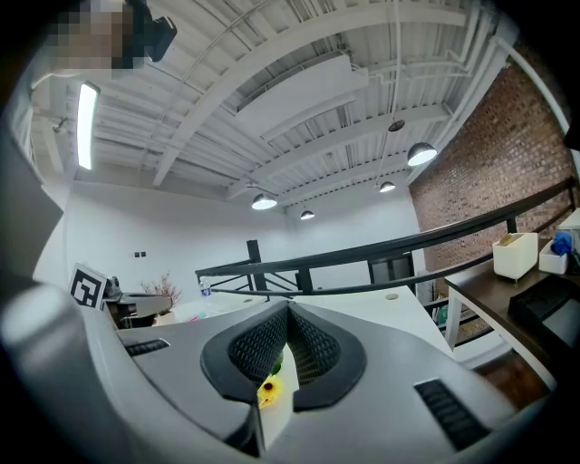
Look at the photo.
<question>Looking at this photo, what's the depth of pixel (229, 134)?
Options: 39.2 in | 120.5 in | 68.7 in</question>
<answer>68.7 in</answer>
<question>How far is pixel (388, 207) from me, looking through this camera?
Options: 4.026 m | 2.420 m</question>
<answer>4.026 m</answer>
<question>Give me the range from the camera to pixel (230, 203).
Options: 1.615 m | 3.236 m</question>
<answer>3.236 m</answer>
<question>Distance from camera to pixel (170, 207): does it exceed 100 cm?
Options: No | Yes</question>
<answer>Yes</answer>
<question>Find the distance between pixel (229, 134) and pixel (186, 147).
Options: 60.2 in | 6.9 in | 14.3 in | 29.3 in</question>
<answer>29.3 in</answer>
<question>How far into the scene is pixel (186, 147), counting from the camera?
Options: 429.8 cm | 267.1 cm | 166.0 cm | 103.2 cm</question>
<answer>166.0 cm</answer>
